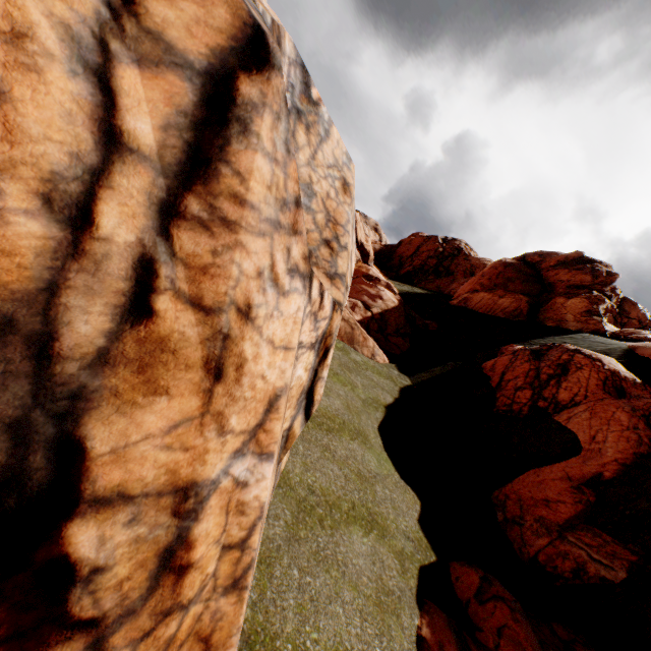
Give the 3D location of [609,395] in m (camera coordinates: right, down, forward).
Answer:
(11.60, 2.84, 13.28)

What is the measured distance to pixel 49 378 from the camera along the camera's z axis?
2.54 metres

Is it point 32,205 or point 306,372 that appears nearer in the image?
point 32,205

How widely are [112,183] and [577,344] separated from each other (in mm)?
23908

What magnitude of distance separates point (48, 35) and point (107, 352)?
7.70ft

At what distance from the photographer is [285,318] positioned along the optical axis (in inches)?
179

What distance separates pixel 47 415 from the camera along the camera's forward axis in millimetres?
2580

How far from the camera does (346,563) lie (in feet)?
21.8

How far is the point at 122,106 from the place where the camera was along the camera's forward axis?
8.95 ft

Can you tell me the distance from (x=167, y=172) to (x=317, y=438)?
314 inches

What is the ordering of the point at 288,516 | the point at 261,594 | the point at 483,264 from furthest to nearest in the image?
the point at 483,264 > the point at 288,516 > the point at 261,594

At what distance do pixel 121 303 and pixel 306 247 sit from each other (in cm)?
257

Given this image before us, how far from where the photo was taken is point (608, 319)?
54.4m

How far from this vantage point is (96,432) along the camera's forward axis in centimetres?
285

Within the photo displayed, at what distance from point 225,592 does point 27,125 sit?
5402mm

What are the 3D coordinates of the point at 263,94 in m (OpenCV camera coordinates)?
(-0.67, -2.50, 3.52)

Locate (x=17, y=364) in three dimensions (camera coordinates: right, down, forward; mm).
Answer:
(-2267, 289, 2398)

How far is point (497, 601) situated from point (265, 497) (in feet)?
22.9

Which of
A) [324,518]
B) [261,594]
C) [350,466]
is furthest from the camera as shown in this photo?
[350,466]

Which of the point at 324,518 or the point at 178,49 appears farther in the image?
the point at 324,518

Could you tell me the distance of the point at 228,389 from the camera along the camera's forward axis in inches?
150

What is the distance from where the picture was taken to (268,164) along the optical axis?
3.72m

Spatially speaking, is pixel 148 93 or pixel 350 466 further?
pixel 350 466
